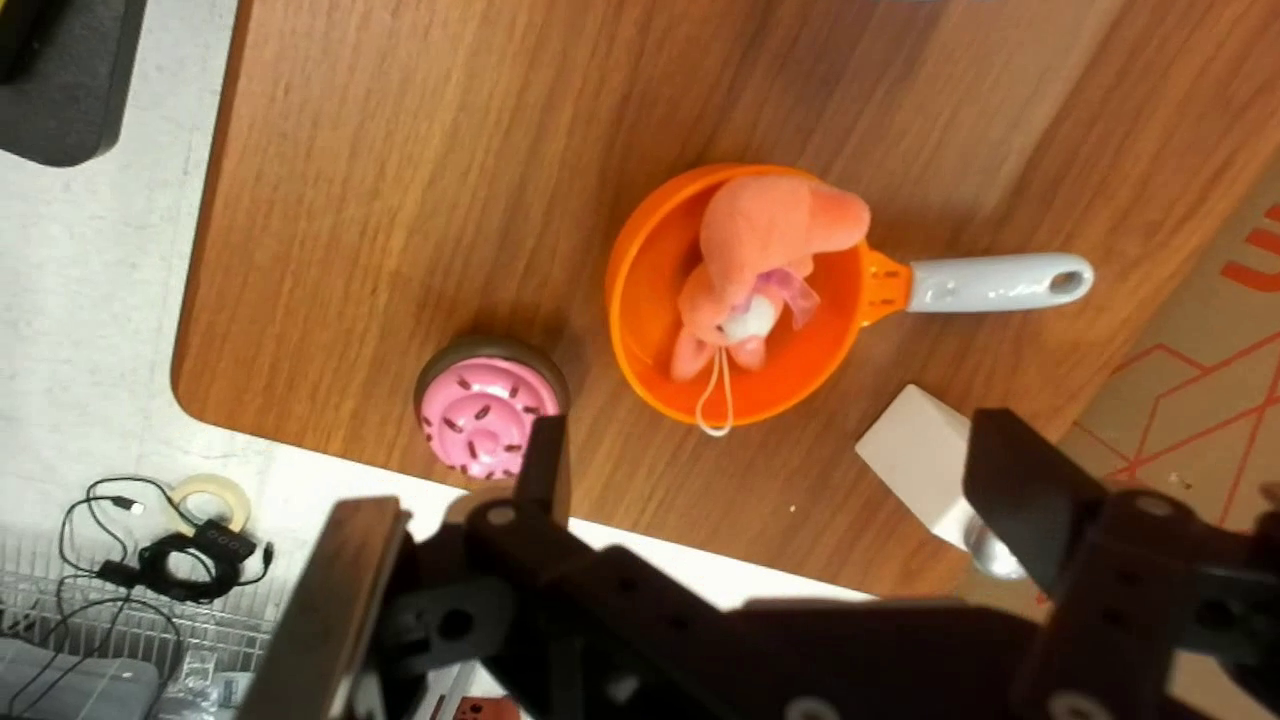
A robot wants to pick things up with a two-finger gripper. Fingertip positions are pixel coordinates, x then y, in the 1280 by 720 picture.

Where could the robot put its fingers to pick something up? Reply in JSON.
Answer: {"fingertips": [[385, 365], [596, 392]]}

